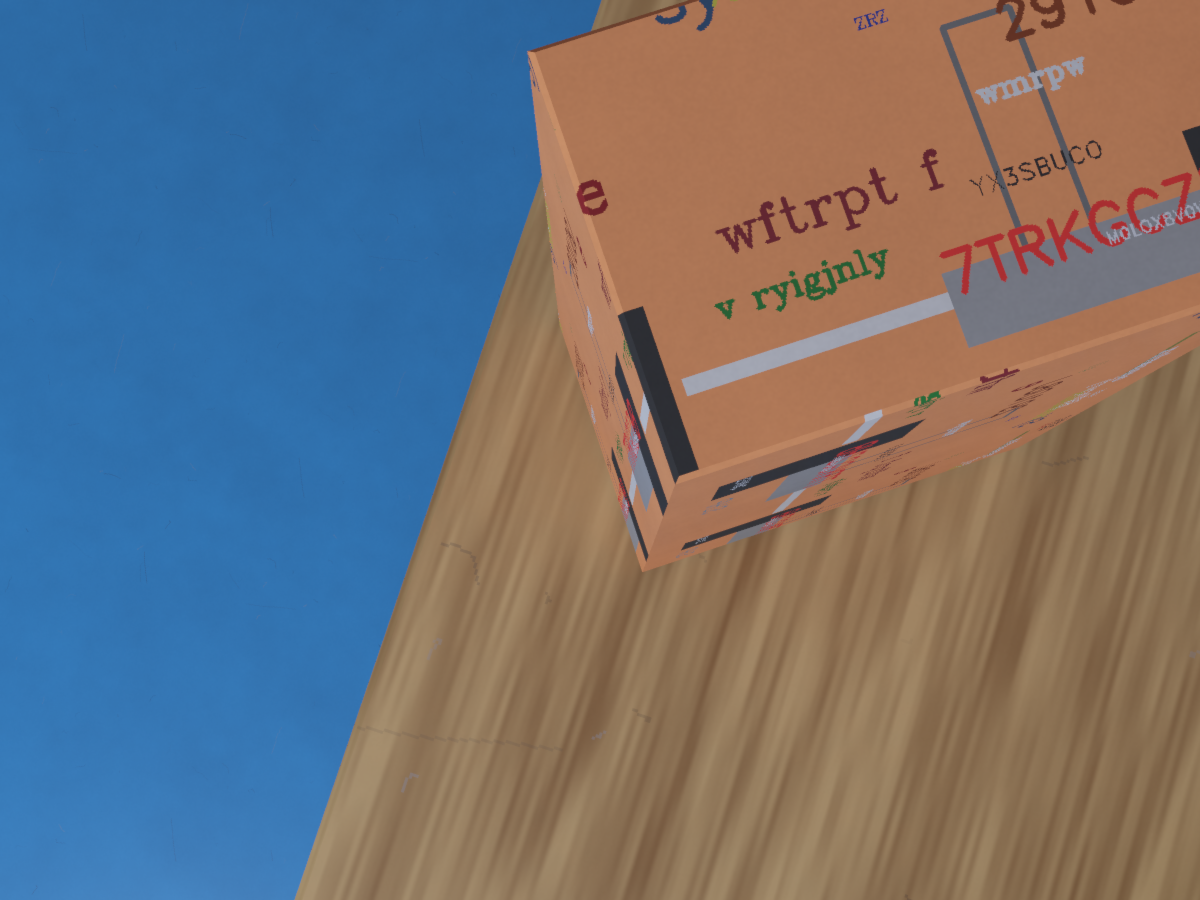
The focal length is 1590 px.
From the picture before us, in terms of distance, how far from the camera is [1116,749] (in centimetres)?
36.1

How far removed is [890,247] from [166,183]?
3.513ft

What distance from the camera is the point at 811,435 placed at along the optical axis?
204mm

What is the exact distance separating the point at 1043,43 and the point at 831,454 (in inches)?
2.52

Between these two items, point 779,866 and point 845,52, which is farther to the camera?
point 779,866

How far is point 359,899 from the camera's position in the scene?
357 mm

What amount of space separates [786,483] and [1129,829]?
6.18 inches

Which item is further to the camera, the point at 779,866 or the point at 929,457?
the point at 779,866

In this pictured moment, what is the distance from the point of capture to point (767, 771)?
361mm

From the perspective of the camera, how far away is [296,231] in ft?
3.91

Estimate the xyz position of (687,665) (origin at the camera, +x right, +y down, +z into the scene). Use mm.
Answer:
(20, 49, 364)

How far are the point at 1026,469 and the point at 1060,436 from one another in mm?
11

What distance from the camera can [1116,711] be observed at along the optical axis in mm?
362

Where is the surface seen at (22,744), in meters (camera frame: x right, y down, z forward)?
(-0.414, 0.211, 1.139)

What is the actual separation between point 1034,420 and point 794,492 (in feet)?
0.18

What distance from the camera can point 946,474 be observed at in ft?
1.22

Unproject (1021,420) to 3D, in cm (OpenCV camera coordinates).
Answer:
(7.7, -0.5, 29.1)

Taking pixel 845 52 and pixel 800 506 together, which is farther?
pixel 800 506

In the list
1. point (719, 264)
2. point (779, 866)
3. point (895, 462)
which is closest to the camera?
point (719, 264)

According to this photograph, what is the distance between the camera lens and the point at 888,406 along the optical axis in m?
0.20

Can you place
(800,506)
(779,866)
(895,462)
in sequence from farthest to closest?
(779,866) → (800,506) → (895,462)

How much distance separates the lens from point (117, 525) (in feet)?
3.81

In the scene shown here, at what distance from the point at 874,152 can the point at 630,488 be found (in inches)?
4.35
